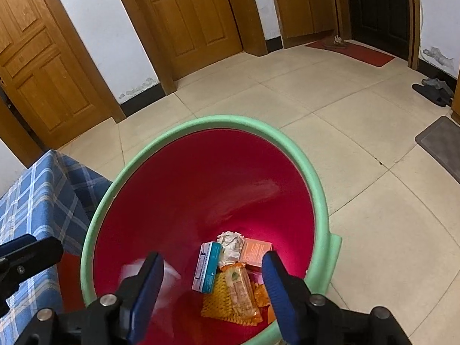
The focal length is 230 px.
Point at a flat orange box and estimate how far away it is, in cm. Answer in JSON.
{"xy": [256, 252], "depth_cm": 36.1}
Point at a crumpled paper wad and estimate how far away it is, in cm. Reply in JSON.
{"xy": [230, 239], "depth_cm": 39.1}
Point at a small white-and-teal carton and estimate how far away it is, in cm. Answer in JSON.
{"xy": [207, 267], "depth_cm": 37.3}
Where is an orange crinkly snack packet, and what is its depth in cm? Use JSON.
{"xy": [239, 295], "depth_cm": 33.6}
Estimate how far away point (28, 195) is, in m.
0.30
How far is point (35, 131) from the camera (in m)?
1.61
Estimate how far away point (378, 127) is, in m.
0.87
